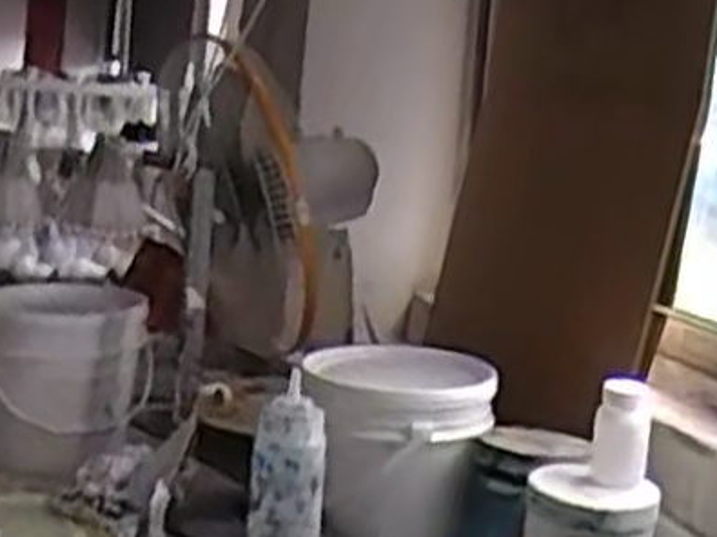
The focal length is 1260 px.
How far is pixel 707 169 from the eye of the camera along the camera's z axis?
1.448 m

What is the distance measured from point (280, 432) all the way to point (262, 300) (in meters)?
0.675

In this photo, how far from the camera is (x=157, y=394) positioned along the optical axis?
1.916 meters

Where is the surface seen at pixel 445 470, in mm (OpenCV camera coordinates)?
(87, 200, 1267)

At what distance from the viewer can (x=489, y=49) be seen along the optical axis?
7.038ft

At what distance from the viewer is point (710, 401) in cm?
129.4

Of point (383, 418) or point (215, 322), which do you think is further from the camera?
point (215, 322)

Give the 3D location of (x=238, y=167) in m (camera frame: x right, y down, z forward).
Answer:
(-0.155, -0.131, 1.645)

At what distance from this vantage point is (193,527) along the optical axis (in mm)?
1318

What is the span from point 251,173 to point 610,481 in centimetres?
66.1

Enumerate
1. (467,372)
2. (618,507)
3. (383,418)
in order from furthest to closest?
(467,372), (383,418), (618,507)

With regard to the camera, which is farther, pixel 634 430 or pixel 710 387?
pixel 710 387

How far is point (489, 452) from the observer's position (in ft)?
4.120

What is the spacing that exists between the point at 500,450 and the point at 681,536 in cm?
19.0

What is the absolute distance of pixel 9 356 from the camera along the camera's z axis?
5.066 feet

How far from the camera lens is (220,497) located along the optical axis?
5.112 ft

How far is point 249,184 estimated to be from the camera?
5.336 ft

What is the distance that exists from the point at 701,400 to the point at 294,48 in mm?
1608

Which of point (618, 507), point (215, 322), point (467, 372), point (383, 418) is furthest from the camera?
point (215, 322)

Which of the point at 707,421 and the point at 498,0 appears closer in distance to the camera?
the point at 707,421

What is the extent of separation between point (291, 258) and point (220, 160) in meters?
0.158

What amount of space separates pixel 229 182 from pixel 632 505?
0.746 meters

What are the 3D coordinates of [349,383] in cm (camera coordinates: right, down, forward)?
(-0.9, 11.5, 128.6)
